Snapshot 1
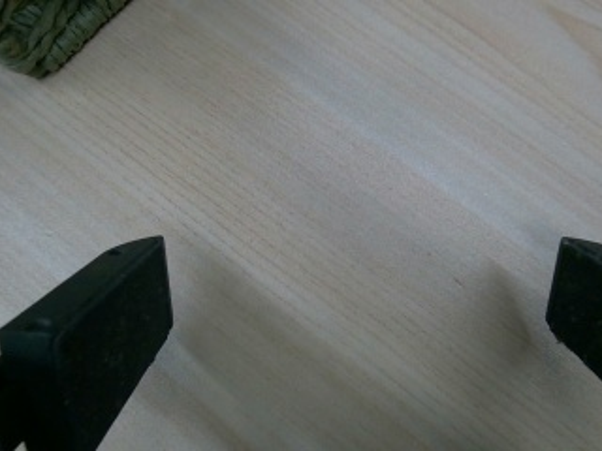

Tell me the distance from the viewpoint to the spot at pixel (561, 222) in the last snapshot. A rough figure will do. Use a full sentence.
The picture puts the spot at pixel (561, 222) in the last snapshot at a depth of 108 millimetres.

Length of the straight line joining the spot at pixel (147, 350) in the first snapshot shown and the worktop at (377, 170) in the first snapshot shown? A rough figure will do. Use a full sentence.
The segment joining the spot at pixel (147, 350) in the first snapshot shown and the worktop at (377, 170) in the first snapshot shown has a length of 73 millimetres.

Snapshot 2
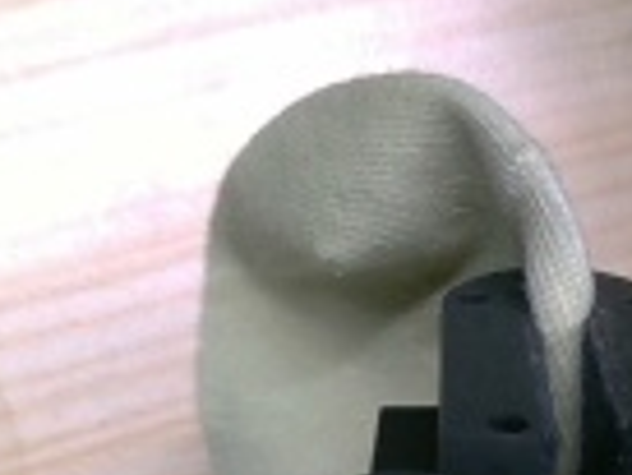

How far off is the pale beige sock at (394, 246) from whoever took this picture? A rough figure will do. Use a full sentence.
From the lens, the pale beige sock at (394, 246) is about 141 millimetres away.

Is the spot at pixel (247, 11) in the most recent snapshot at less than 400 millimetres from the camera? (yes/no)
yes

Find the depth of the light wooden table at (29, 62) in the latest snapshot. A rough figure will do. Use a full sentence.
The light wooden table at (29, 62) in the latest snapshot is at a depth of 196 millimetres.

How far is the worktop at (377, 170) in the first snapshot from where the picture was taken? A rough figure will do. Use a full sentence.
The camera's distance to the worktop at (377, 170) in the first snapshot comes out to 114 millimetres.

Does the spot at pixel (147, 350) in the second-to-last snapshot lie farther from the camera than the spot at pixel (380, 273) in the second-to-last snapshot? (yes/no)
no

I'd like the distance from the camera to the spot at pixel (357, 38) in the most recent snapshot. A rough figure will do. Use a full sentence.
The estimated depth of the spot at pixel (357, 38) in the most recent snapshot from the camera is 193 millimetres.

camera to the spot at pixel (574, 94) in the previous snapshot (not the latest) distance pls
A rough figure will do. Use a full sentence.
The scene depth at the spot at pixel (574, 94) in the previous snapshot (not the latest) is 116 millimetres.

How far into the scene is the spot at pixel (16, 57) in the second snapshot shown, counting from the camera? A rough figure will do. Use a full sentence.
The spot at pixel (16, 57) in the second snapshot shown appears at a camera distance of 196 millimetres.

